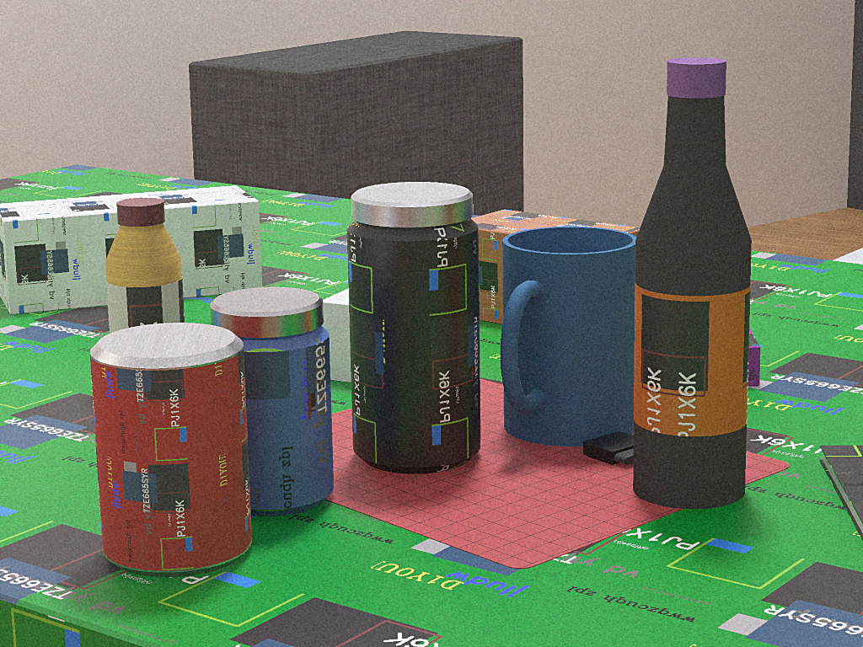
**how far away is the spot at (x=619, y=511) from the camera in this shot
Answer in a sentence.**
It's about 99 cm away.

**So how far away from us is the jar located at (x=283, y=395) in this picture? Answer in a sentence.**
The camera is 97 cm from the jar located at (x=283, y=395).

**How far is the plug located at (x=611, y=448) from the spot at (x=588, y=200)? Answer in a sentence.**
They're about 328 cm apart.

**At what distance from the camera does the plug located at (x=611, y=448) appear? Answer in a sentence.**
It's roughly 106 cm from the lens.

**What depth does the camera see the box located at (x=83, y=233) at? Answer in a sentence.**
The depth is 143 cm.

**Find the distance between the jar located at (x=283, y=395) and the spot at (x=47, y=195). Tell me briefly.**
Estimated: 101 cm.

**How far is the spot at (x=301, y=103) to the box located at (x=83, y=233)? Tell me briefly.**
~149 cm

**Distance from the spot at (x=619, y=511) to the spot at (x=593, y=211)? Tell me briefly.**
roughly 337 cm

